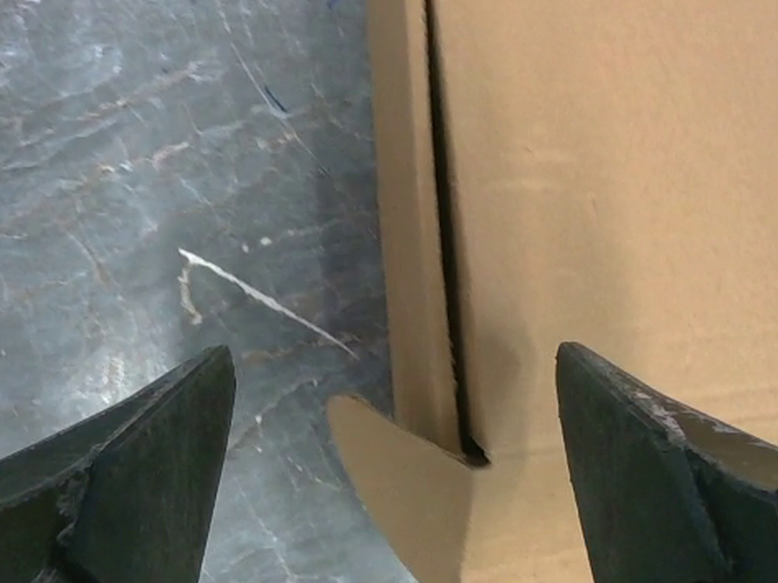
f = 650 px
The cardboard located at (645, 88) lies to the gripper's right.
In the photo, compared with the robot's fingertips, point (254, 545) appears lower.
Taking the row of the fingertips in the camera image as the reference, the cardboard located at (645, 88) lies above it.
